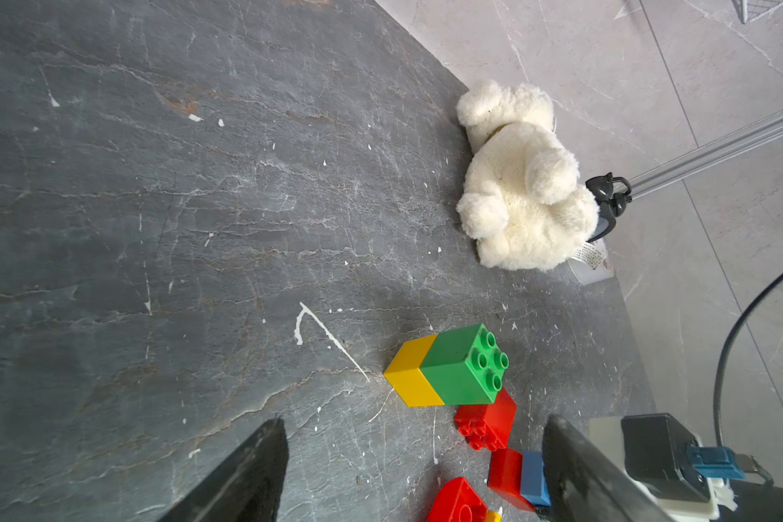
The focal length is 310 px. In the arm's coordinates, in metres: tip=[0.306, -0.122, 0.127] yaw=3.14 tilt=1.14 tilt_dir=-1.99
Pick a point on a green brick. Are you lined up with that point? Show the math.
Green brick: pixel (463, 364)
Spot straight below the gripper: (276, 444)
Error right in the image ≈ 0.071 m
Error up in the image ≈ 0.038 m
Image right, in the arm's axes = (cos(yaw), sin(yaw)) = (cos(3.14), sin(3.14)) = (-1.000, 0.002)
Image up, in the arm's axes = (-sin(yaw), cos(yaw)) = (-0.002, -1.000)
Move = error right * image right + error up * image up = 0.071 * (-1.000, 0.002) + 0.038 * (-0.002, -1.000) = (-0.071, -0.038) m
Goal = tip + move = (0.306, -0.122) + (-0.071, -0.038) = (0.235, -0.160) m
Length of the move = sqrt((-0.071)^2 + (-0.038)^2) = 0.081 m
Lined up (within 0.02 m)? 0.081 >= 0.02, so no
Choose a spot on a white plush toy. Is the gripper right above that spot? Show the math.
White plush toy: pixel (529, 212)
Spot straight below the gripper: (276, 444)
Error right in the image ≈ 0.201 m
Error up in the image ≈ 0.206 m
Image right, in the arm's axes = (cos(yaw), sin(yaw)) = (cos(3.14), sin(3.14)) = (-1.000, 0.002)
Image up, in the arm's axes = (-sin(yaw), cos(yaw)) = (-0.002, -1.000)
Move = error right * image right + error up * image up = 0.201 * (-1.000, 0.002) + 0.206 * (-0.002, -1.000) = (-0.201, -0.206) m
Goal = tip + move = (0.306, -0.122) + (-0.201, -0.206) = (0.105, -0.328) m
Length of the move = sqrt((-0.201)^2 + (-0.206)^2) = 0.288 m
Lined up (within 0.02 m)? 0.288 >= 0.02, so no
